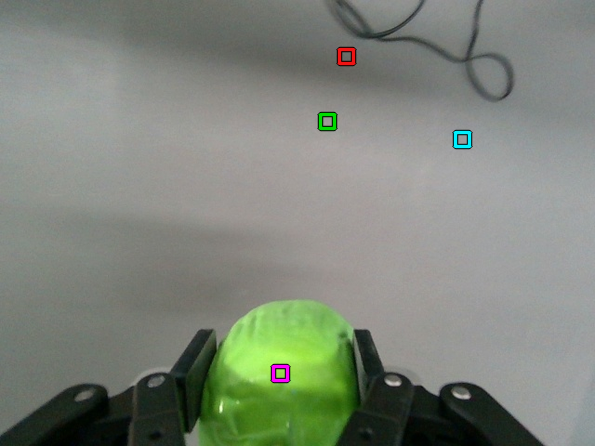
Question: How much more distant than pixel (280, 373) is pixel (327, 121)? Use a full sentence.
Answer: Pixel (327, 121) is more remote from the camera than pixel (280, 373) by 365 mm.

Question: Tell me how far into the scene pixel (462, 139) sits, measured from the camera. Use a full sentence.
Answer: The depth of pixel (462, 139) is 493 mm.

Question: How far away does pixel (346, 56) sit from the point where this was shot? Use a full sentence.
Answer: The distance between the lens and pixel (346, 56) is 469 mm.

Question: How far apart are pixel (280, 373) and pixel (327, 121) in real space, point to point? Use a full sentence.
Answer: Measured in 3D, the distance from pixel (280, 373) to pixel (327, 121) is 413 mm.

